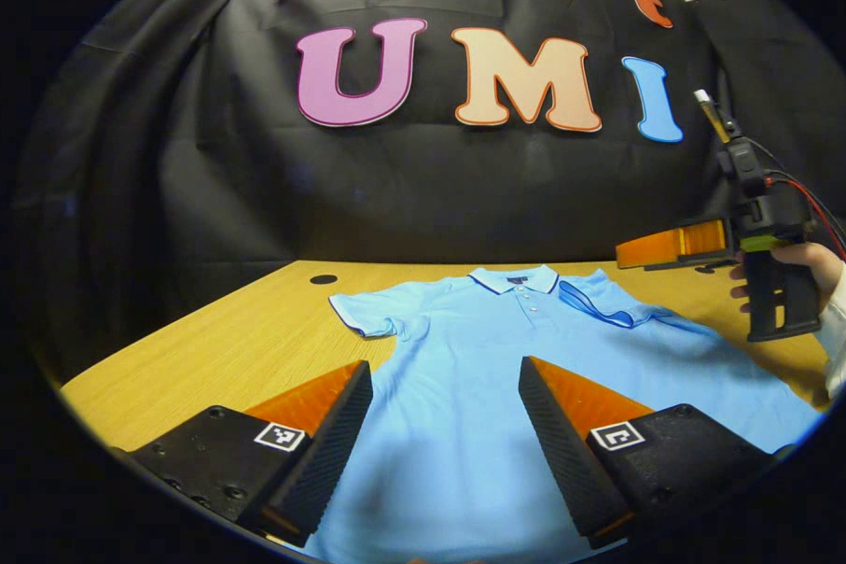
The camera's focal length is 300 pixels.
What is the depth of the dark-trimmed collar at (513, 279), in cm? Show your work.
Actual span ~ 15.2 cm
Edges: (474, 279), (557, 279)
Span in the image = 557 - 474 = 83 px
Depth = focal length * actual span / span in the image = 300 * 15.2 / 83 = 54.9 cm
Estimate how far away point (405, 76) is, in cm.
55.9
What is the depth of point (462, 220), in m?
0.648
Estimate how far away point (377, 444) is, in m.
0.163
